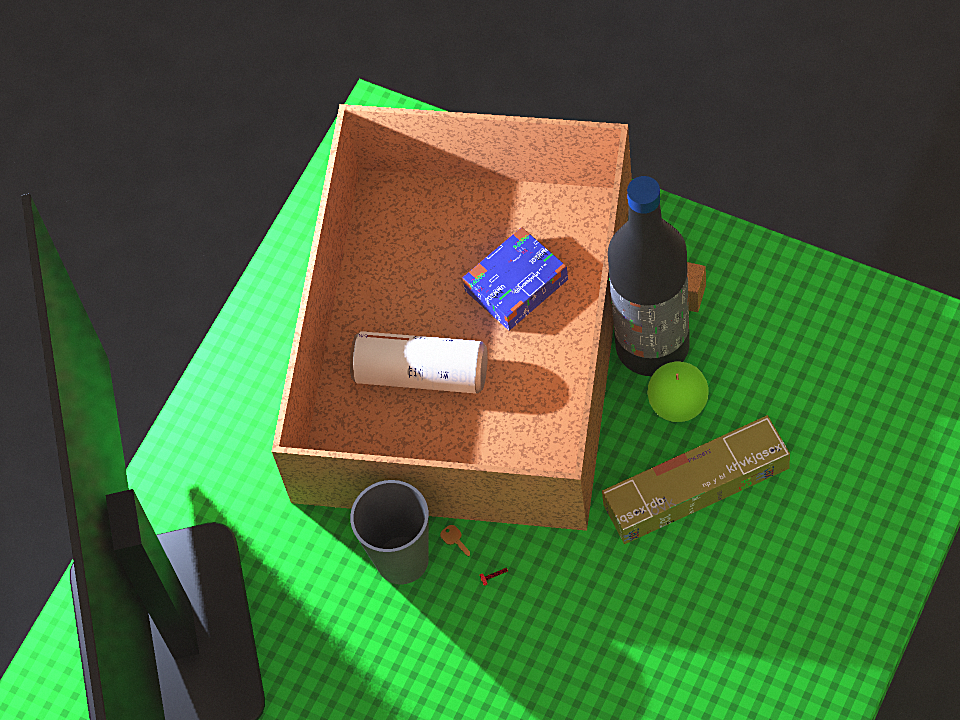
Input: If I'm looking through this camera, how far away is the can at column 418, row 362?
Output: 2.51m
Input: How far into the scene is the key at column 454, row 538, counting from the camera?
Output: 2.47m
Input: Where along the depth axis is the box at column 696, row 479, counting from the camera?
Output: 2.44m
Input: How far is point column 648, row 346 from where the picture was taken?
Output: 2.48m
Input: Length of the straight line joining the box at column 696, row 479 and the can at column 418, row 362?
Output: 0.30m
